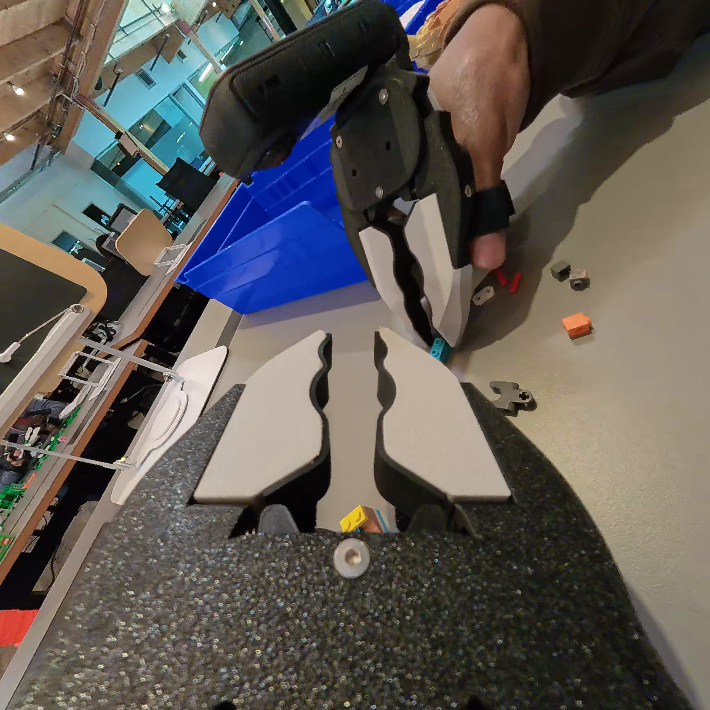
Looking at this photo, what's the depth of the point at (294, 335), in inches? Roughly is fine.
About 14 in from the camera.

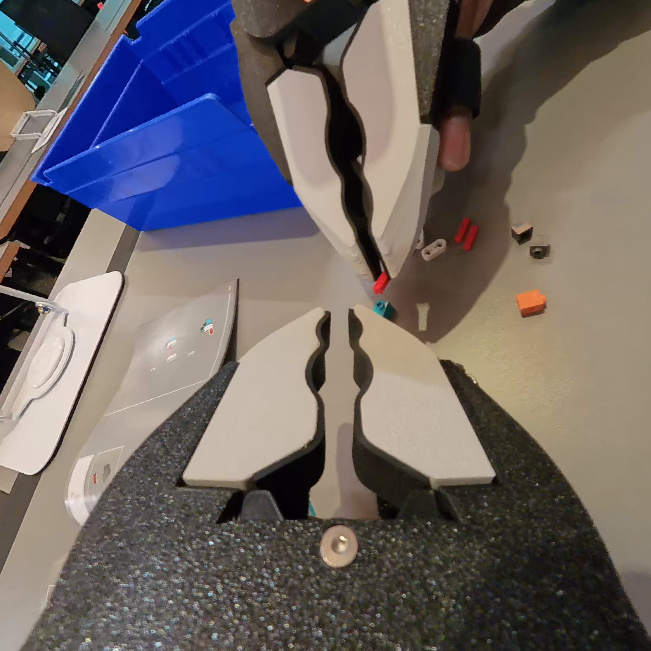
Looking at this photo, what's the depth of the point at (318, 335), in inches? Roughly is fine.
About 4 in from the camera.

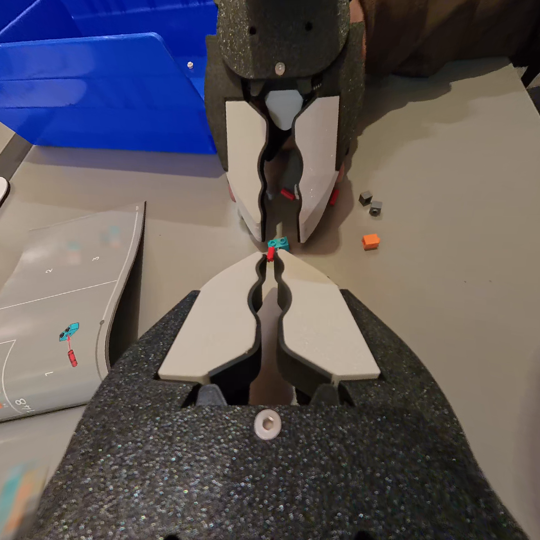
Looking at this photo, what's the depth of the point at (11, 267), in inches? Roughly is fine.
About 9 in from the camera.

